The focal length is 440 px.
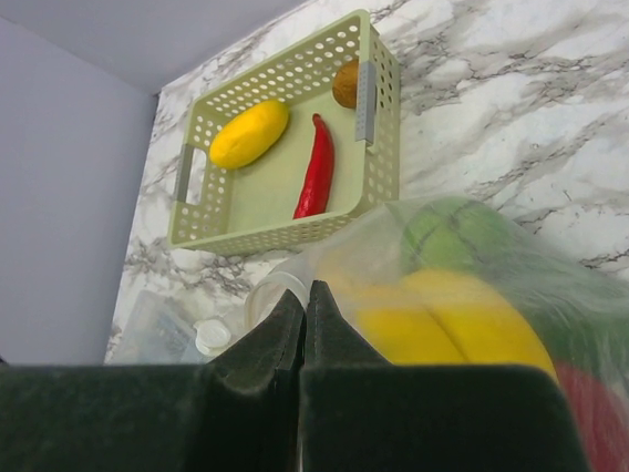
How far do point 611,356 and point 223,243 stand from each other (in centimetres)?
38.1

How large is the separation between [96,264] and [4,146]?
0.786 feet

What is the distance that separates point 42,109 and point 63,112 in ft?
0.11

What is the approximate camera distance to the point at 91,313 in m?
0.78

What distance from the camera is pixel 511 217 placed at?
0.35 metres

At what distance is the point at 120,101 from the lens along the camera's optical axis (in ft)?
2.84

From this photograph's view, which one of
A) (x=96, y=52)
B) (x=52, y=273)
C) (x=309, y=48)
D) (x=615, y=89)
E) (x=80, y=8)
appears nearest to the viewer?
(x=615, y=89)

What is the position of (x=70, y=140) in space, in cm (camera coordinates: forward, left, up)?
(79.0, 44.0, 17.3)

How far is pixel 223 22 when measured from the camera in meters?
0.69

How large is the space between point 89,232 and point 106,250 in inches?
1.81

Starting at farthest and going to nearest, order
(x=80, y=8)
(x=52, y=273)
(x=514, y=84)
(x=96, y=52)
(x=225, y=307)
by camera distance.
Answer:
(x=96, y=52)
(x=52, y=273)
(x=80, y=8)
(x=225, y=307)
(x=514, y=84)

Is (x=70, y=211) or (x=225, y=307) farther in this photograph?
(x=70, y=211)

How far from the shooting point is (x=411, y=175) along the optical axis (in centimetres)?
42.9

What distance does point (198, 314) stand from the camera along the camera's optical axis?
600mm

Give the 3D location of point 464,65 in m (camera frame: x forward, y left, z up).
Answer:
(0.420, -0.148, 0.167)

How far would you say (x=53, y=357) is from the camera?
73.3 cm

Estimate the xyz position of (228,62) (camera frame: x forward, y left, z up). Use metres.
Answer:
(0.724, 0.142, 0.288)

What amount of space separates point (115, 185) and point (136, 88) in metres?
0.21

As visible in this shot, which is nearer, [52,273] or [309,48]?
[309,48]

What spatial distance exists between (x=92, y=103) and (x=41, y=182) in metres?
0.18

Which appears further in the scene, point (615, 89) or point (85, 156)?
point (85, 156)

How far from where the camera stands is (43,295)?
0.73 m

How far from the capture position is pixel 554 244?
0.33 metres
